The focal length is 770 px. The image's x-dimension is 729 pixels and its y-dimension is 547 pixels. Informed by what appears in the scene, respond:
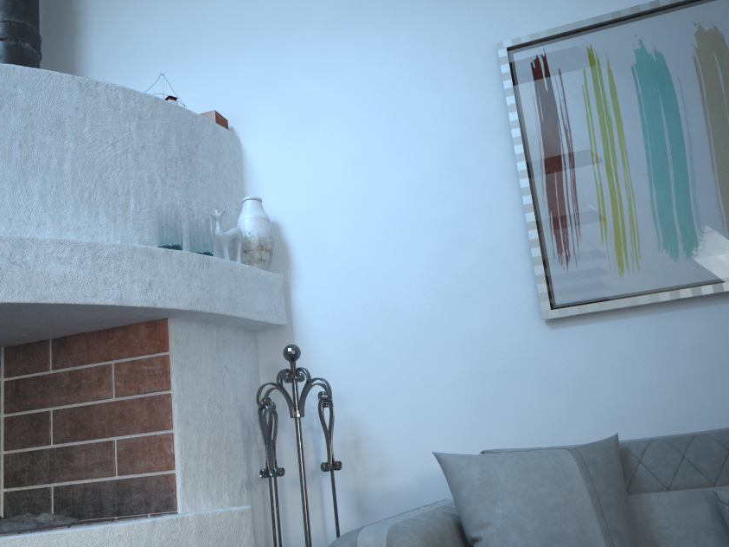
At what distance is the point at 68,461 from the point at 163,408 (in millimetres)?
448

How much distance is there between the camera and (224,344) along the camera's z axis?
310 centimetres

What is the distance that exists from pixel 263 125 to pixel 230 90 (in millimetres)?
272

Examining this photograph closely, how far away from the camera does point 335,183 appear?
339 cm

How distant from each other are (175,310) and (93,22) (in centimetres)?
206

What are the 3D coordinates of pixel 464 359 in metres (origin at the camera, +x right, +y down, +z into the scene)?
(0.40, 0.34, 3.06)

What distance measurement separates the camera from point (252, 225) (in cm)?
325

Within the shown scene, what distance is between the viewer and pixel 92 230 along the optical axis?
2.78 metres

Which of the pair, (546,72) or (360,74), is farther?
(360,74)

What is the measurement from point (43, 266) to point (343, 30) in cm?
179

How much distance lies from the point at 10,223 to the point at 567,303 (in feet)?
6.71

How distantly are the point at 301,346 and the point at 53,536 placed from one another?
1288 mm

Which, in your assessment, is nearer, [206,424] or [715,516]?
[715,516]

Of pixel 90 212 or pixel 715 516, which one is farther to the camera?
pixel 90 212

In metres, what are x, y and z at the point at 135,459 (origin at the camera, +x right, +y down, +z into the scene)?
(-0.84, 0.68, 2.79)

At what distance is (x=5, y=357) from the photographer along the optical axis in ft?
10.0

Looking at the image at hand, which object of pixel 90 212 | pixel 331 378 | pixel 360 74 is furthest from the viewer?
pixel 360 74

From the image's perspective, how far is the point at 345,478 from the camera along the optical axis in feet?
10.2

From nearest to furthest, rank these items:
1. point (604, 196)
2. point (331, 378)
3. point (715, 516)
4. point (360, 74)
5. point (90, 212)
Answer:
point (715, 516) → point (90, 212) → point (604, 196) → point (331, 378) → point (360, 74)

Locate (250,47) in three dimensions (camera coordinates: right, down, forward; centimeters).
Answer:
(-55, -108, 368)

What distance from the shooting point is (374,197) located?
10.9ft

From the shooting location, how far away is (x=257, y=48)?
366cm

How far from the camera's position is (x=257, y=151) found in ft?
11.6
